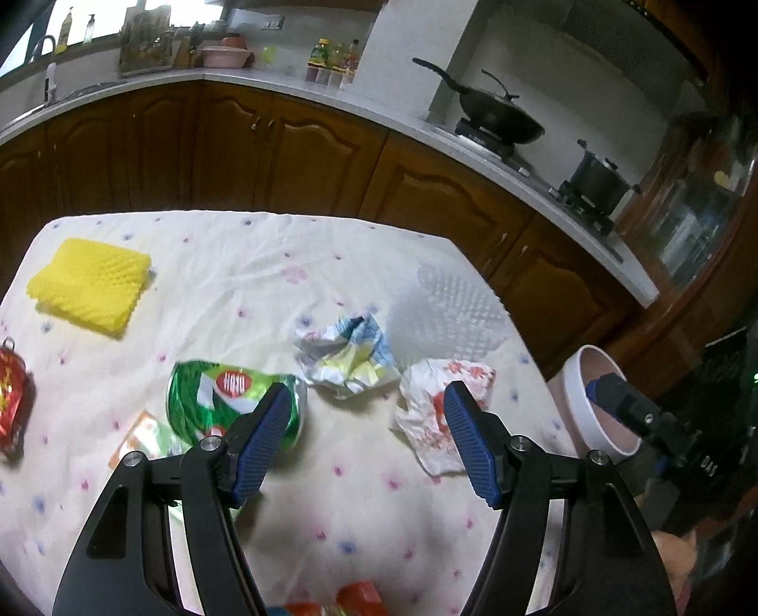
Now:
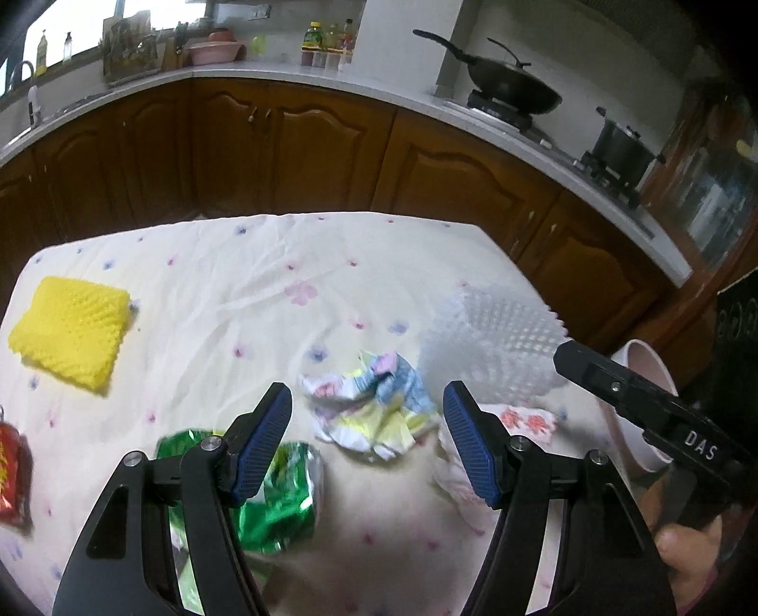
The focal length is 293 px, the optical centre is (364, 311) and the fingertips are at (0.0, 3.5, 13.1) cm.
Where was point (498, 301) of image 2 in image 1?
[444, 275]
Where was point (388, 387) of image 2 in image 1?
[361, 331]
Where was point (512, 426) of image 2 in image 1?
[456, 371]
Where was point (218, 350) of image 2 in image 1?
[224, 310]
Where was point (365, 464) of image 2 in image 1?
[338, 404]
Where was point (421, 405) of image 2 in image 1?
[386, 360]
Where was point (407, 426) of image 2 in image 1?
[374, 371]
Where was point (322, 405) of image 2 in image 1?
[307, 354]
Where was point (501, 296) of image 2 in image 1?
[447, 272]
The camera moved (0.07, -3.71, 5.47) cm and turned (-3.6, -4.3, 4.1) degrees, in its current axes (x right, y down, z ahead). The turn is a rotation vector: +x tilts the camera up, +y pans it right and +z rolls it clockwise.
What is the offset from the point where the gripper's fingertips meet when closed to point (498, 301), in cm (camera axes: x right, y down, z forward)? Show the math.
Match in image 1: (444, 275)
Lens distortion: small
With the camera's turn undone = (444, 275) rotated by (3.6, 4.3, -4.1) degrees = (466, 248)
Disparity in y = 248 - 301 = -53 px
Pixels from centre = 248 - 311 = -63 px
Depth = (focal length * move down - pixels from centre * move ahead) / disparity = (293 * (-3.71) - (-63) * 5.47) / (-53) = (-1087.03 - (-344.61)) / (-53) = -742.42 / (-53) = 14.0 cm
Right of the camera ~ 7.0 cm
Down from the camera ~ -0.5 cm
From the fingertips = (right, down, depth) - fingertips = (7.0, -0.5, 14.0) - (0.0, 3.5, 13.1) = (7.0, -4.0, 0.9) cm
Between the fingers? no
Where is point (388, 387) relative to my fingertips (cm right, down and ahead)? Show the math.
Match in image 1: (361, 331)
Lens distortion: small
With the camera's turn undone = (361, 331) rotated by (3.6, 4.3, -4.1) degrees = (384, 312)
Disparity in y = 312 - 387 = -75 px
Pixels from centre = 312 - 311 = 1 px
Depth = (focal length * move down - pixels from centre * move ahead) / disparity = (293 * (-3.71) - 1 * 5.47) / (-75) = (-1087.03 - 5.47) / (-75) = -1092.5 / (-75) = 14.6 cm
Right of the camera = (x - centre x) * depth / focal length = (388 - 364) * 14.6 / 293 = 1.2 cm
Down from the camera = (y - centre y) * depth / focal length = (387 - 311) * 14.6 / 293 = 3.8 cm
From the fingertips = (right, down, depth) - fingertips = (1.2, 3.8, 14.6) - (0.0, 3.5, 13.1) = (1.2, 0.3, 1.5) cm
Between the fingers? maybe
